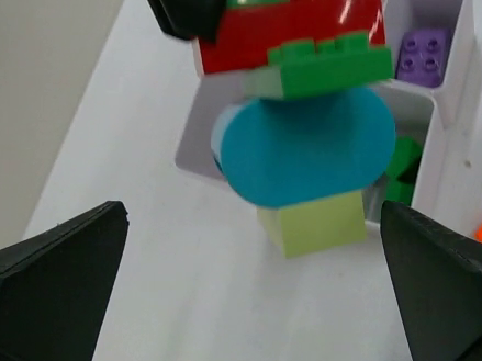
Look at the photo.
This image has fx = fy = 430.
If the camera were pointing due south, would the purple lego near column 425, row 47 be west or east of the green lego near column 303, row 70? West.
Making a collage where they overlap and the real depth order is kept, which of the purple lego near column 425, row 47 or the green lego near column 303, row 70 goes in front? The green lego.
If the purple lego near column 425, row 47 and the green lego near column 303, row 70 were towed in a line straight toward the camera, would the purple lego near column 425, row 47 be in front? No.
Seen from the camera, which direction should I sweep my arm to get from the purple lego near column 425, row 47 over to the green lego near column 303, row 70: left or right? Left.
